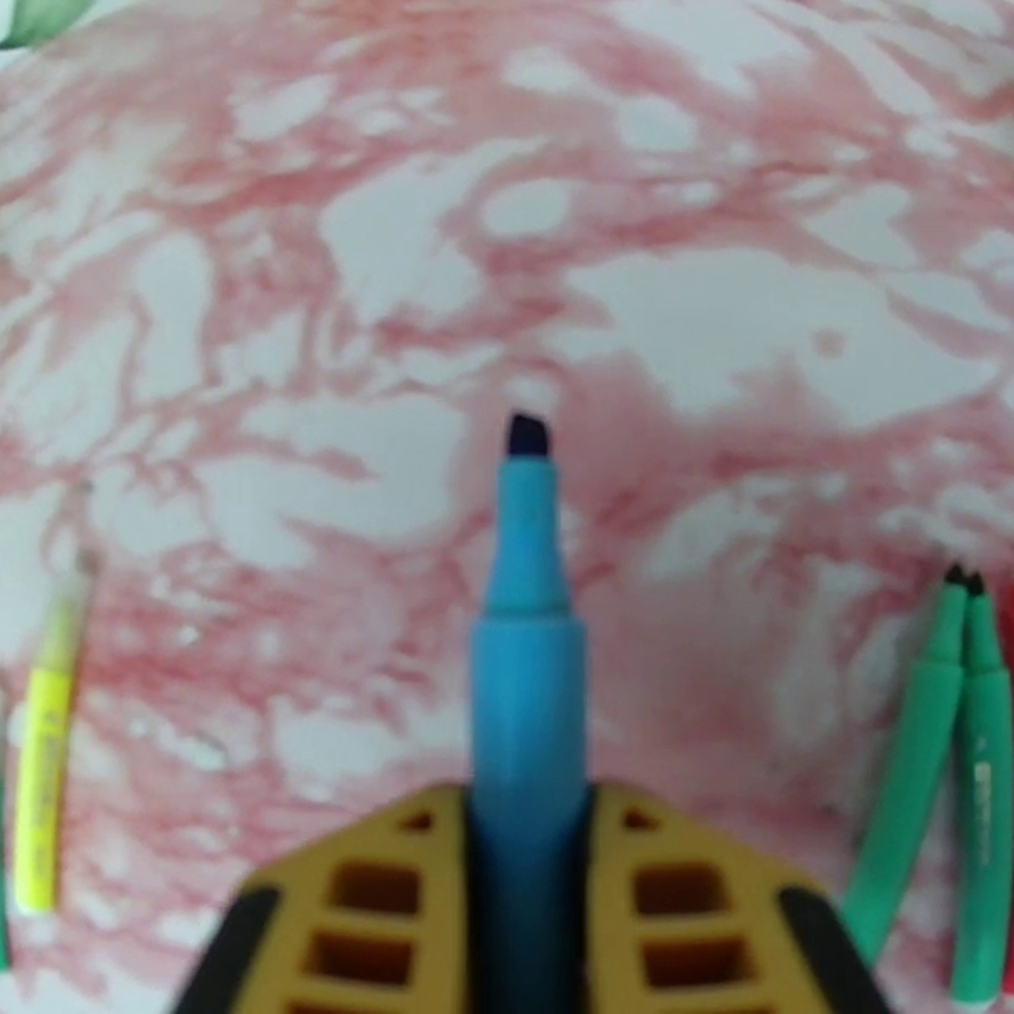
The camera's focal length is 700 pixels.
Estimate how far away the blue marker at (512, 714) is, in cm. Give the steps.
Real span ~ 1.3 cm
Endpoints: (472, 714), (584, 714)
Apparent span = 584 - 472 = 112 px
Depth = focal length * real span / apparent span = 700 * 1.3 / 112 = 8.1 cm
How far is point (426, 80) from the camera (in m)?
0.242
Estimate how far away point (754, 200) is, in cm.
20.0
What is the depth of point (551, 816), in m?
0.076
